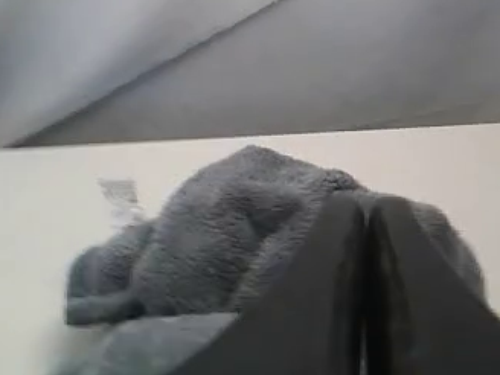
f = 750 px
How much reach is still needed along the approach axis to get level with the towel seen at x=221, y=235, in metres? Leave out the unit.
0.276
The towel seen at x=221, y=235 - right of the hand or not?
no
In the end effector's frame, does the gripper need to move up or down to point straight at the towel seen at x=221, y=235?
down
